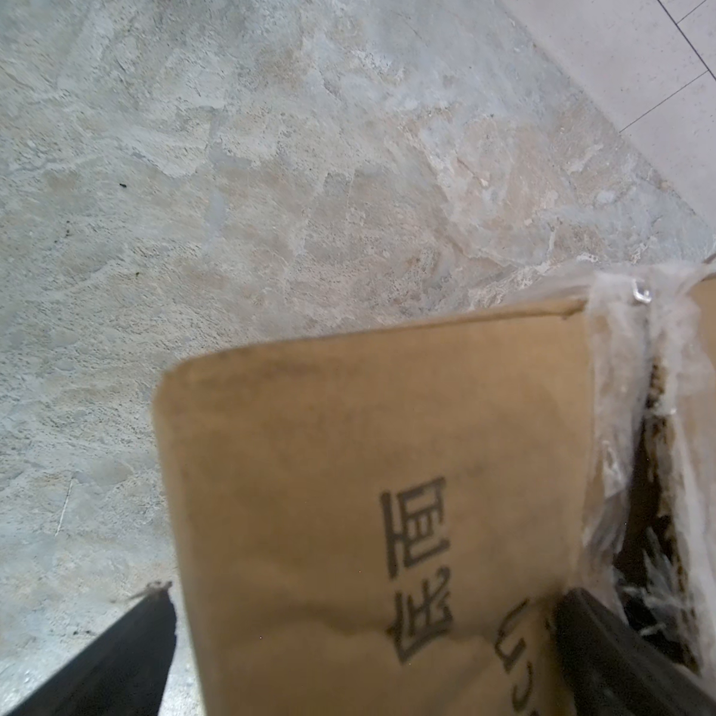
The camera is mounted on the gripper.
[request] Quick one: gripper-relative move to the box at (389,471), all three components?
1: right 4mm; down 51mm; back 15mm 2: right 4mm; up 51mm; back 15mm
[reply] 2
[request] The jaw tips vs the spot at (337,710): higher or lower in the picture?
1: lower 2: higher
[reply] 2
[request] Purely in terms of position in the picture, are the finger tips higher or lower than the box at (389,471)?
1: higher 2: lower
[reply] 2
